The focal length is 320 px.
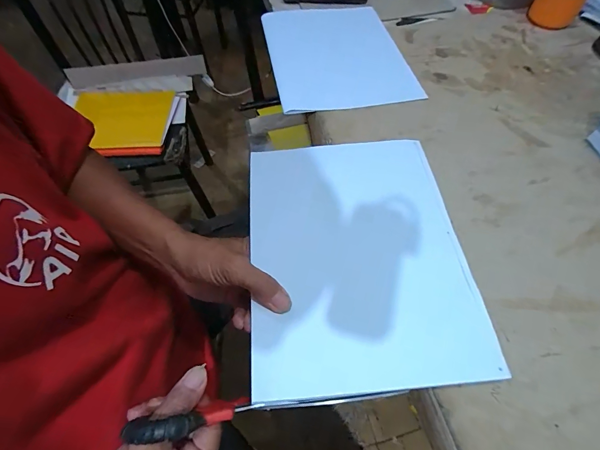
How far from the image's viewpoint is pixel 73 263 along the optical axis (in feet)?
0.909

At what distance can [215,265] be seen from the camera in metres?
0.307

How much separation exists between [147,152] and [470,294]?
2.582 ft

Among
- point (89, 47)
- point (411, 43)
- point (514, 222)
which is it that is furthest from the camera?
point (89, 47)

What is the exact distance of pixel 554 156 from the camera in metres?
0.405

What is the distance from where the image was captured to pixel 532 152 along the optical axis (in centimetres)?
41.1

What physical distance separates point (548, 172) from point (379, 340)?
1.005 ft

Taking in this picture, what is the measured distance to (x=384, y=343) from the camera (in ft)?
0.922

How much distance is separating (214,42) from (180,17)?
33.4cm

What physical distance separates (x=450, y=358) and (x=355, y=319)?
8.5 cm

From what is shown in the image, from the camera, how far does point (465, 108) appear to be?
0.457m

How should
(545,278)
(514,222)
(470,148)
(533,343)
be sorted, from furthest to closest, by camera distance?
(470,148) > (514,222) > (545,278) > (533,343)

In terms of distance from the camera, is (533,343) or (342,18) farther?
(342,18)

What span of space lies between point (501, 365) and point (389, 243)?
0.464 ft

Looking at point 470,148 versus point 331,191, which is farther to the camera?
point 470,148

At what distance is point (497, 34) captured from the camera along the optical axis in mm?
551

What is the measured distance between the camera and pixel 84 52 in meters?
0.875

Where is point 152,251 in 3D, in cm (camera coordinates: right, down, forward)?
(-15.7, 2.8, 34.1)

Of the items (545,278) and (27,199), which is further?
(545,278)

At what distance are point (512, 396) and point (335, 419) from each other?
74.7 centimetres

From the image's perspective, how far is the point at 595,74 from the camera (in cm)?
48.0

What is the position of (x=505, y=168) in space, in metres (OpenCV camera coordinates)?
(0.256, -0.071, 0.398)

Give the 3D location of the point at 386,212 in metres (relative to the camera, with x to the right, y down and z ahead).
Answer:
(0.095, -0.014, 0.352)
